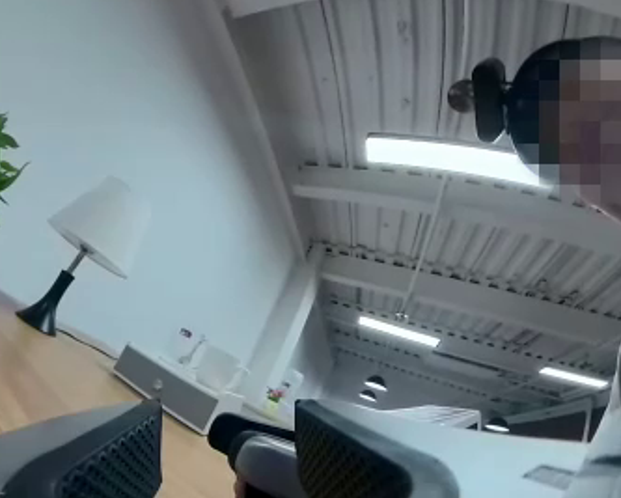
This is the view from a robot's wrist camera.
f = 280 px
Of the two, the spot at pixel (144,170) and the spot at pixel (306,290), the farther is the spot at pixel (306,290).
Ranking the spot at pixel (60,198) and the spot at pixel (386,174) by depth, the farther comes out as the spot at pixel (386,174).
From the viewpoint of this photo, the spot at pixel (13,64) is 436 mm away.
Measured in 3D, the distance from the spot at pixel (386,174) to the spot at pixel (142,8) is 1935 mm.
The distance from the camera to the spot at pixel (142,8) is 882 mm.
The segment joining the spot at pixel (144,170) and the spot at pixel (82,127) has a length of 336 mm.
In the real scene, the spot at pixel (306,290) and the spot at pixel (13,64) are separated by 2774 mm, point to point.
